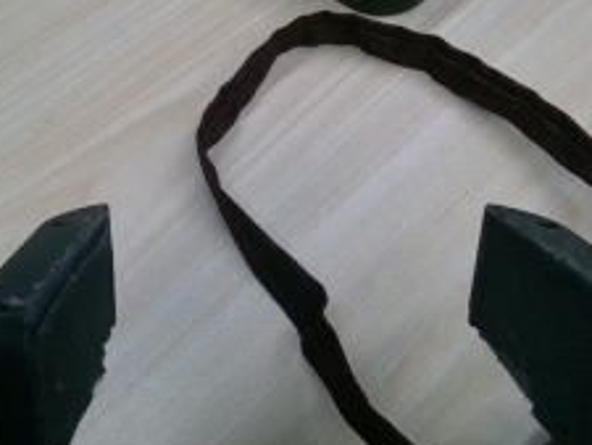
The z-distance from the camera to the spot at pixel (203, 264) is 16.7 centimetres.
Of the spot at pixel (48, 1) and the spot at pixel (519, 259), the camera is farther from the spot at pixel (48, 1).
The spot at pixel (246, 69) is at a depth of 19.0 centimetres.
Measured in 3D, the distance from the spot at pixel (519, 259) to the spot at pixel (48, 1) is 21.2 centimetres.
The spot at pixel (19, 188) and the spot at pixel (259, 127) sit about 8.2 centimetres from each other.
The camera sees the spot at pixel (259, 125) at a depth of 19.0 centimetres.
